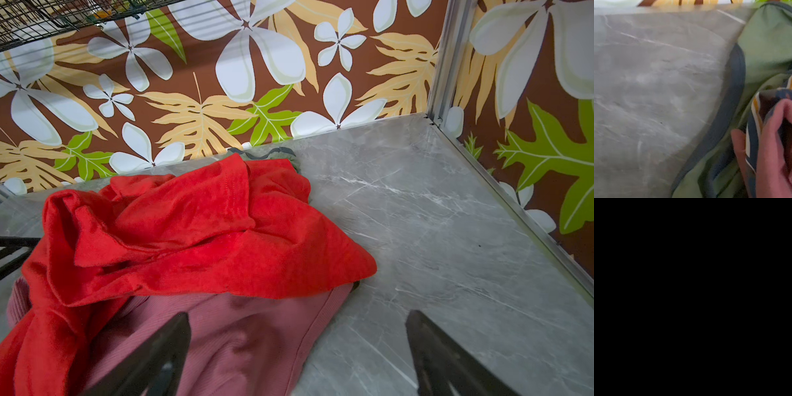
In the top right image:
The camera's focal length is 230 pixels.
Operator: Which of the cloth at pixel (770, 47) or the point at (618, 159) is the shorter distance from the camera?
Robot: The point at (618, 159)
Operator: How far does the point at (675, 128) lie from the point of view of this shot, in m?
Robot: 0.231 m
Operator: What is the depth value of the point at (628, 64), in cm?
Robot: 26.9 cm
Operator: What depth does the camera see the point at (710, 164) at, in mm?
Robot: 190 mm
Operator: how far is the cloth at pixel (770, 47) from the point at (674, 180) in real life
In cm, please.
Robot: 19.9 cm
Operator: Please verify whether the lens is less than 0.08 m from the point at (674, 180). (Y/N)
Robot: N
